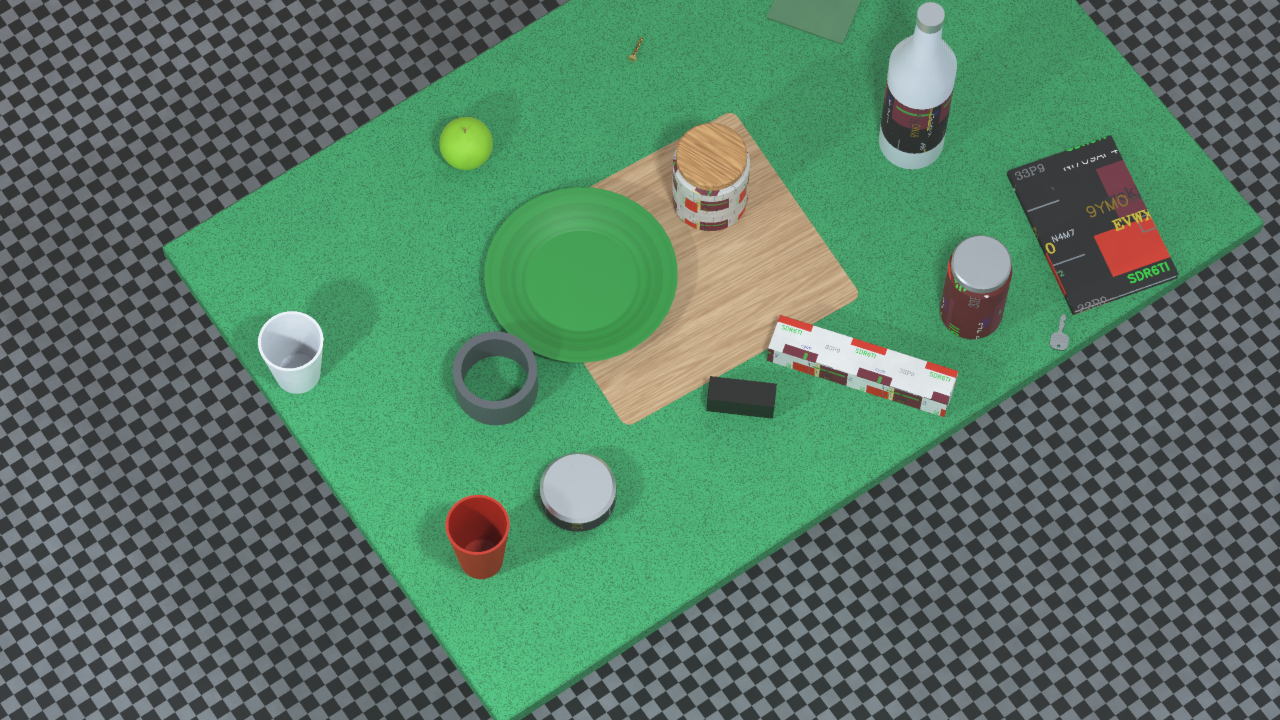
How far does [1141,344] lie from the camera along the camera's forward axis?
194.18 inches

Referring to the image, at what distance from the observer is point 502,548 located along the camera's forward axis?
12.462 feet

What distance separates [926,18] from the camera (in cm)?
381.2

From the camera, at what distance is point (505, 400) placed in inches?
153.77

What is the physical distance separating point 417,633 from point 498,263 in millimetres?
906

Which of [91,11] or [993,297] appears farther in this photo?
[91,11]

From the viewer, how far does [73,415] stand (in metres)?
4.888

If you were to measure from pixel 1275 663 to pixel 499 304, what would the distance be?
1.359 m

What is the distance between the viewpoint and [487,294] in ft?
13.076

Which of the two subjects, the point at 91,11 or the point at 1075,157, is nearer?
the point at 1075,157

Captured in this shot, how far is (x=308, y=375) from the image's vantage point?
12.827ft

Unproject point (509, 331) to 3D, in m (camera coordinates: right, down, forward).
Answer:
(-0.148, -0.032, 3.967)

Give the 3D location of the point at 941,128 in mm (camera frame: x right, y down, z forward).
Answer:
(346, -265, 4007)

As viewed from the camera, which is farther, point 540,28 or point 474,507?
point 540,28

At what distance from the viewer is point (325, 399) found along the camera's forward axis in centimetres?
395.8

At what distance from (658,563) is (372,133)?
0.631m

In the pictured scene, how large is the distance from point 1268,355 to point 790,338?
121.3cm
